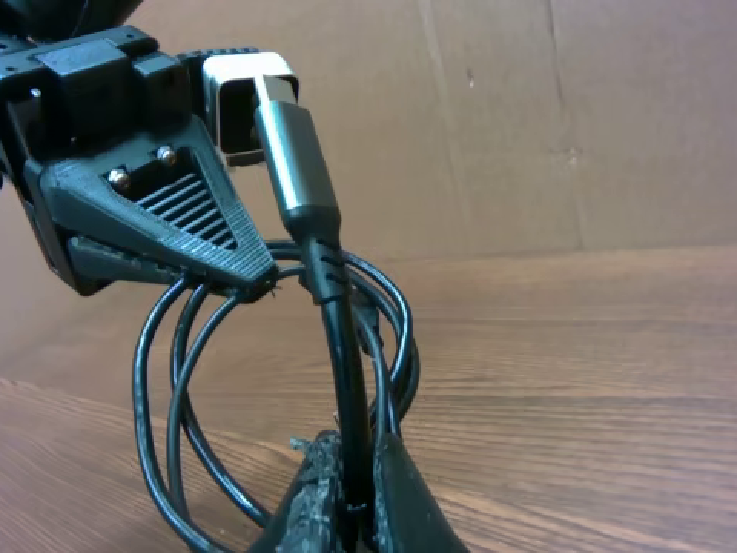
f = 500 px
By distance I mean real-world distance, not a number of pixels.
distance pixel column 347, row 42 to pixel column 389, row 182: 191 mm
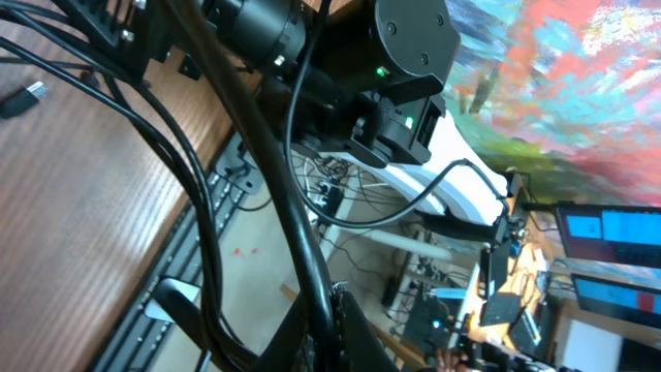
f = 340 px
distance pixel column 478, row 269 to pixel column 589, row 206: 427 mm
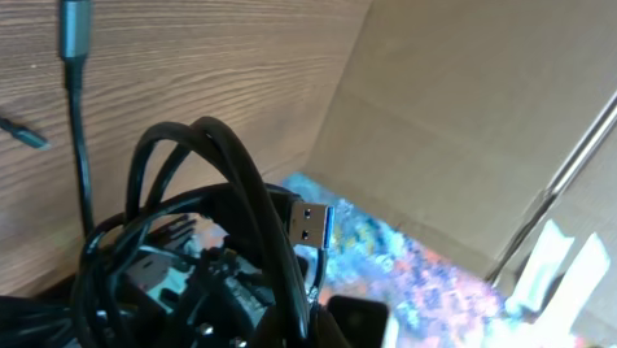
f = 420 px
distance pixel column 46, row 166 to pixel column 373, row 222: 700 mm
